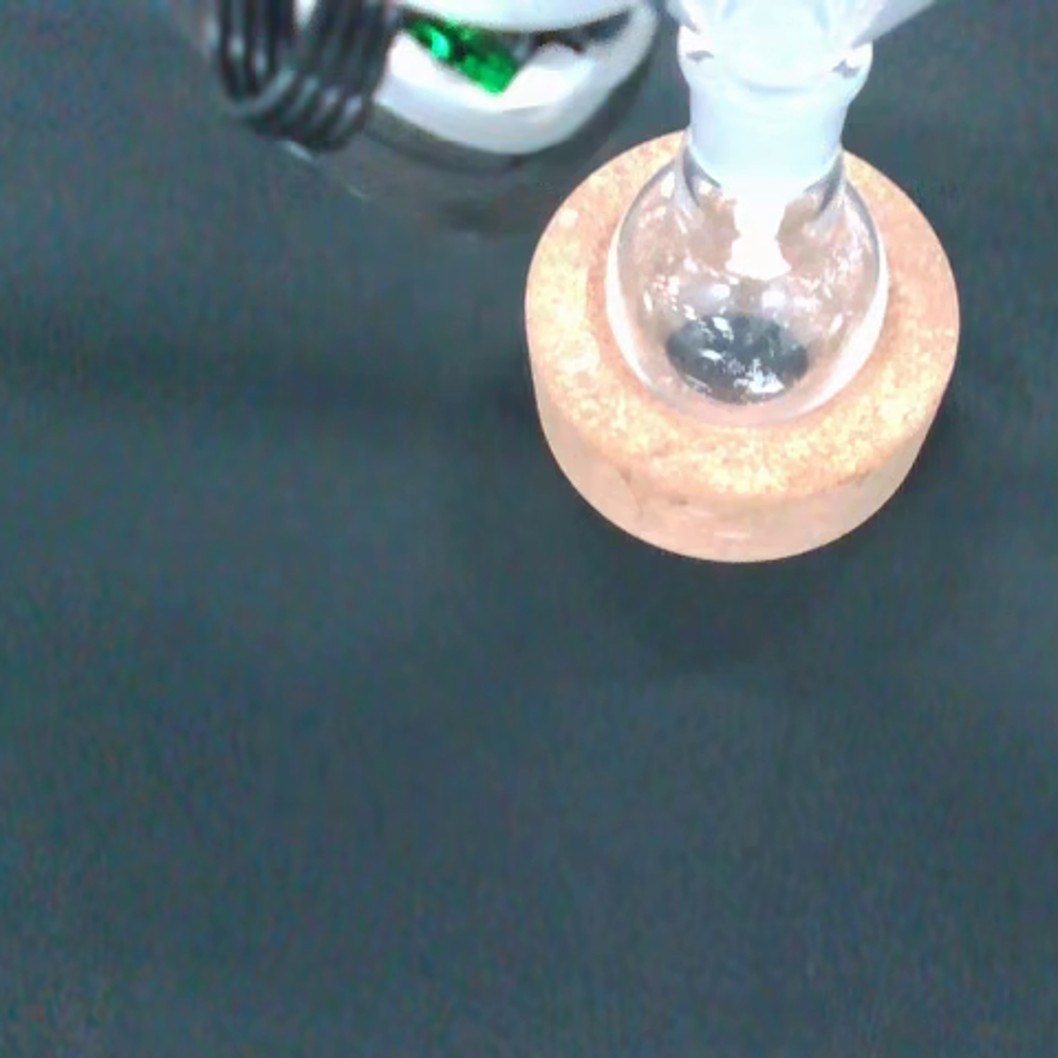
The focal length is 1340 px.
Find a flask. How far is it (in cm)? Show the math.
Pixel: (746, 296)
Endpoints: (629, 212), (867, 212)
Apparent size = 867 − 629 = 238 px
Actual size ≈ 4.0 cm
Depth = focal length × actual size / apparent size = 1340 × 4.0 / 238 = 22.5 cm
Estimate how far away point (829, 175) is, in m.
0.208
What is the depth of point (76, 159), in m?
0.279
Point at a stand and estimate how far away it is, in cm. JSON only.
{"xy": [735, 452], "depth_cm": 22.8}
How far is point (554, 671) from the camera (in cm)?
24.1
